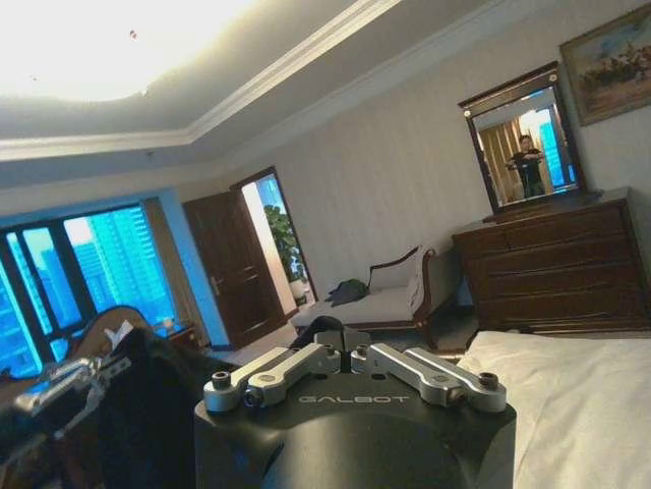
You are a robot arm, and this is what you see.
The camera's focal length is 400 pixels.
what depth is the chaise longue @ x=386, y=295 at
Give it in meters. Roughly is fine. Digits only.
3.9
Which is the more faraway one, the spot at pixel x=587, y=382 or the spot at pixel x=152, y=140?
spot at pixel x=152, y=140
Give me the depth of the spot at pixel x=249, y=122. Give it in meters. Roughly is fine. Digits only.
4.1
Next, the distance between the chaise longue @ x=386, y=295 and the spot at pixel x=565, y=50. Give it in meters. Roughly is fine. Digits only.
2.4
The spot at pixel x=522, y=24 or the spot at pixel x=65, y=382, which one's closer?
spot at pixel x=65, y=382
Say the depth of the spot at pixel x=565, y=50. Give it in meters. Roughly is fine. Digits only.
2.8
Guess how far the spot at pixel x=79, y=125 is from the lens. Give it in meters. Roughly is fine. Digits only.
3.2
